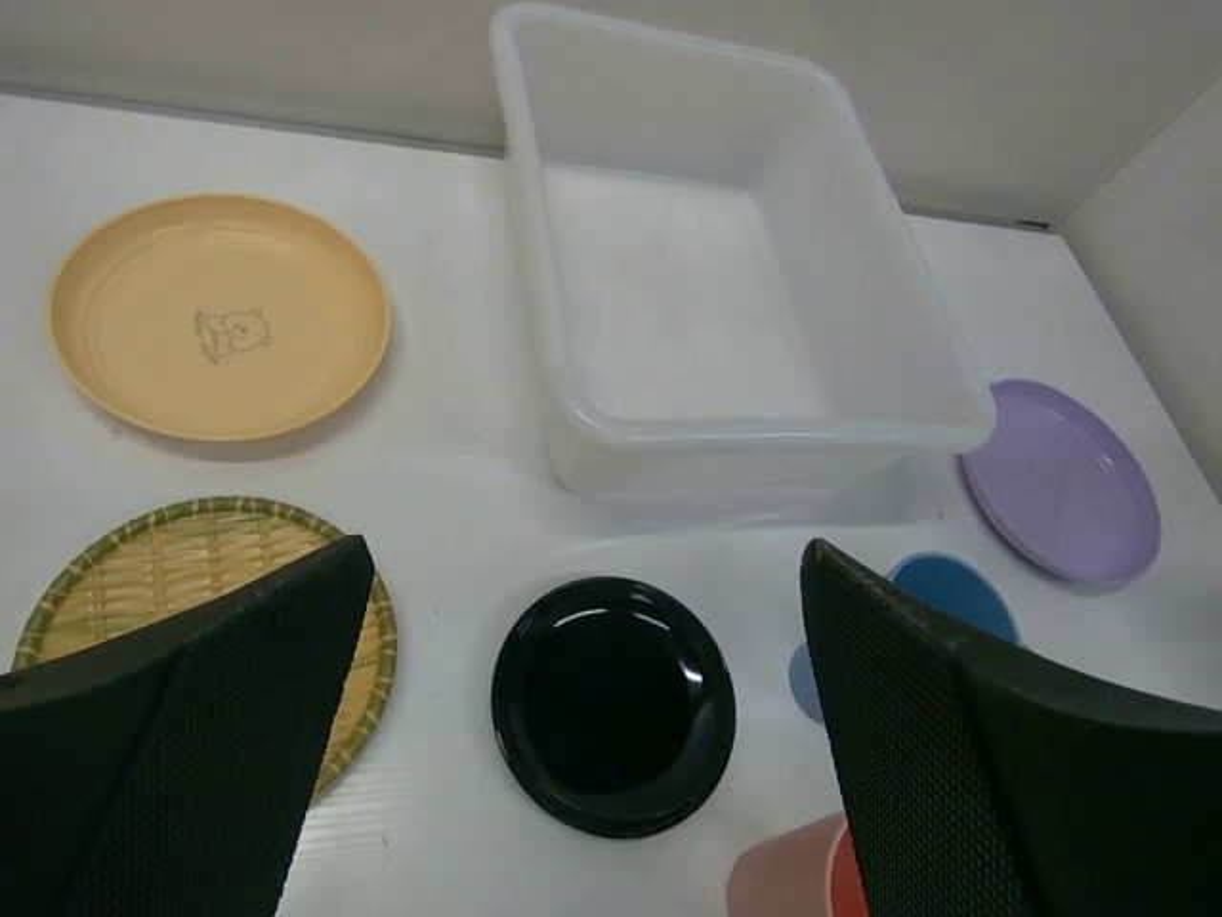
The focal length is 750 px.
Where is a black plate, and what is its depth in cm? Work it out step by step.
Position in the image: (611, 705)
Endpoints: (613, 577), (613, 837)
Apparent span = 837 − 577 = 260 px
Actual span ≈ 14.8 cm
Distance from the camera = focal length × actual span / apparent span = 750 × 14.8 / 260 = 42.7 cm
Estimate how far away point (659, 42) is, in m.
0.594
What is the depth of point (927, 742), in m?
0.087
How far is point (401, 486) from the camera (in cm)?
48.0
